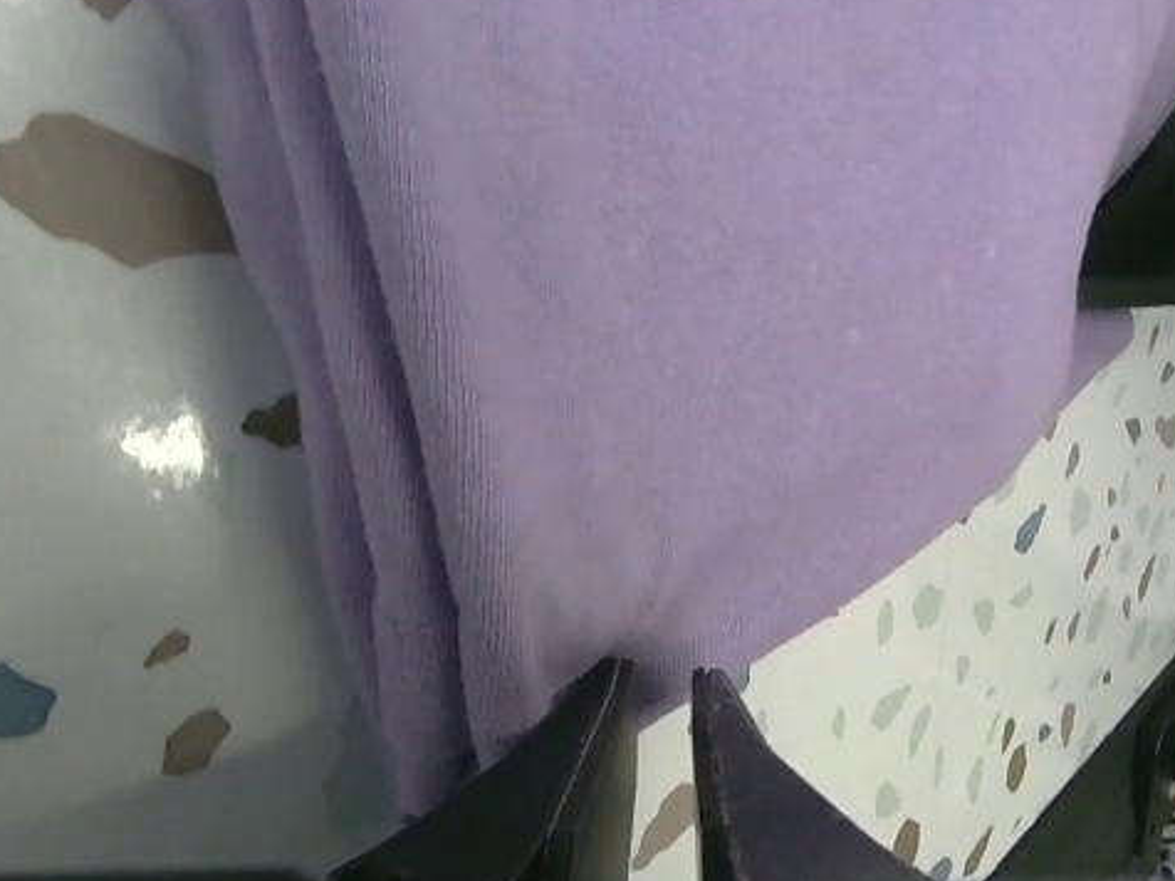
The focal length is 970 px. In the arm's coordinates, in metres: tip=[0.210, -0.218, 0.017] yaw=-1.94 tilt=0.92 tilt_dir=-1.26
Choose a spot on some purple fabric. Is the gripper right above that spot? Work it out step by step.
Purple fabric: pixel (661, 238)
Where the gripper would land: (635, 672)
Error right in the picture ~ 0.006 m
Error up in the picture ~ 0.065 m
Picture right, in the arm's axes = (cos(yaw), sin(yaw)) = (cos(-1.94), sin(-1.94)) = (-0.361, -0.933)
Picture up, in the arm's axes = (-sin(yaw), cos(yaw)) = (0.933, -0.361)
Move = error right * picture right + error up * picture up = 0.006 * (-0.361, -0.933) + 0.065 * (0.933, -0.361) = (0.058, -0.029) m
Target = tip + move = (0.210, -0.218) + (0.058, -0.029) = (0.268, -0.247) m
Length of the move = sqrt(0.058**2 + (-0.029)**2) = 0.065 m
Lined up (within 0.02 m)? 0.065 >= 0.02, so no
